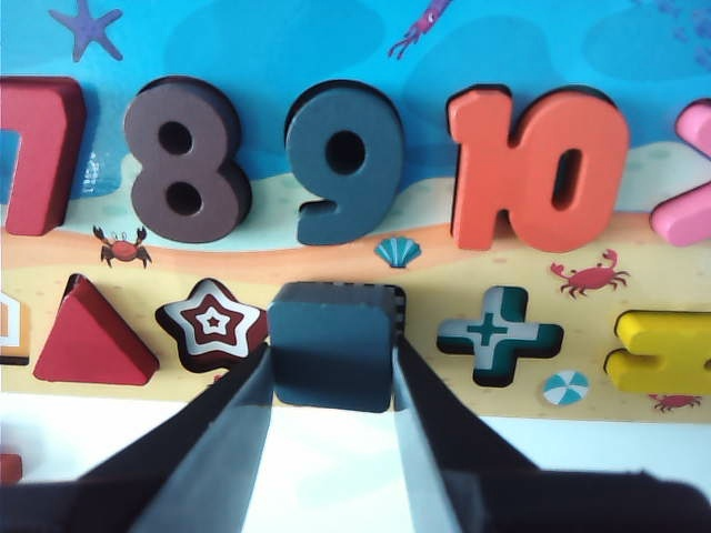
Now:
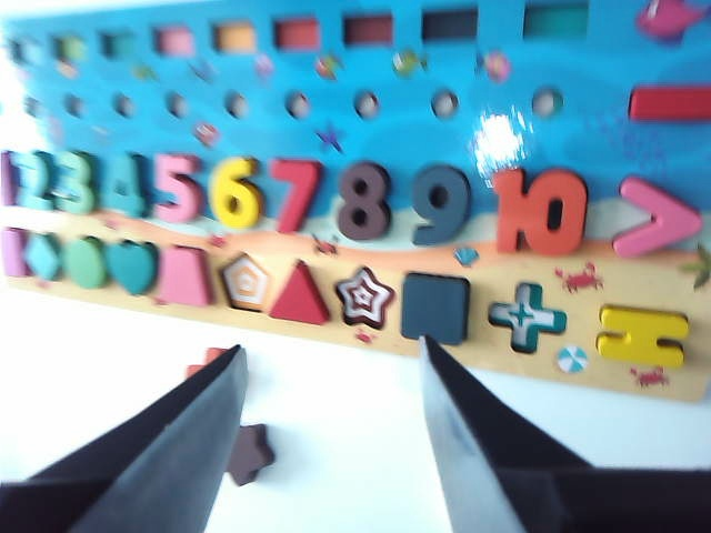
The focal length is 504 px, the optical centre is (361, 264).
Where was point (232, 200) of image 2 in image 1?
out of view
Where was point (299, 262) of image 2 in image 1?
[77, 281]
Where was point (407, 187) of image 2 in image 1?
[276, 131]
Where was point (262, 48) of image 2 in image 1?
out of view
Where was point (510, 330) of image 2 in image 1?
[471, 356]
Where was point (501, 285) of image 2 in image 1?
[459, 293]
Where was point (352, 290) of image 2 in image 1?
[193, 313]
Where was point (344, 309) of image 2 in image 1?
[182, 345]
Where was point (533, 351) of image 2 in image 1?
[508, 382]
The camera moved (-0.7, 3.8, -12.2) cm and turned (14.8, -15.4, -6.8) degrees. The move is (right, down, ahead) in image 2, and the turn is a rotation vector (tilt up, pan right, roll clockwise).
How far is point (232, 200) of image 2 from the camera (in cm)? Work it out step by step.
In image 1: out of view, so can't triangulate
Depth ≈ 28.1 cm
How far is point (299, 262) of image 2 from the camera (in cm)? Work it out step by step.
In image 1: (77, 281)
Lens distortion: small
Without the rotation = (77, 281) rotated by (-14.8, 15.4, 6.8) degrees = (222, 383)
Disparity in y = 383 - 262 = 121 px
Pixels from centre = 383 - 264 = 119 px
Depth = (focal length · move down - pixels from centre · move ahead) / disparity = (504 · 3.8 - 119 · (-12.2)) / 121 = (1915.2 - (-1451.8)) / 121 = 3367 / 121 = 27.8 cm
